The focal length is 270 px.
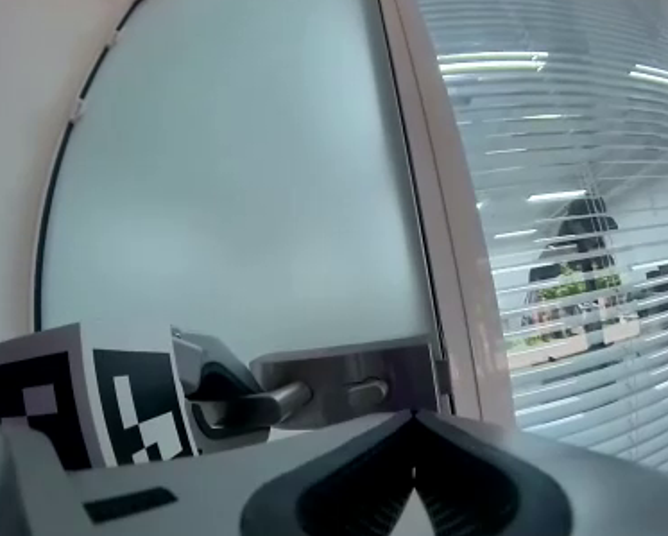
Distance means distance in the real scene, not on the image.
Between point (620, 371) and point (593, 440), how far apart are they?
8.1 cm

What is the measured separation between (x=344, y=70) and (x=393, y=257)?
267mm

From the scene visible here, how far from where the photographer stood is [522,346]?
0.674 ft

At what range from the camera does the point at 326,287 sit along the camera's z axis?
0.926 feet

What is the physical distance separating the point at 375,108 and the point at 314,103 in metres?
0.082

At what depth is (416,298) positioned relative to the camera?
25.0cm

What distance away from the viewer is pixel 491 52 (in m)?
0.265

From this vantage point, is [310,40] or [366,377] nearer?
[366,377]

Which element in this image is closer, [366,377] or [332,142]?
[366,377]

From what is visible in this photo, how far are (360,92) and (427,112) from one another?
9.9 cm

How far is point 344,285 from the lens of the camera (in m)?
0.277

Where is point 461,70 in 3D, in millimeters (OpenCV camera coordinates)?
(142, -252, 269)

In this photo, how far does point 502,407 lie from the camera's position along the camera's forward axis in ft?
0.623

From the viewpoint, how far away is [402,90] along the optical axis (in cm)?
27.4

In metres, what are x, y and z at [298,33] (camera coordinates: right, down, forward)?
(-0.080, -0.370, 0.369)

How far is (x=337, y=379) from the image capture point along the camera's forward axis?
0.223m

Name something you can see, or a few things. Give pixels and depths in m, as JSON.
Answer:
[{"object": "white door-frame post", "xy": [443, 176], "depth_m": 0.243}]

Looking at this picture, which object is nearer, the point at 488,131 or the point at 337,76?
the point at 488,131
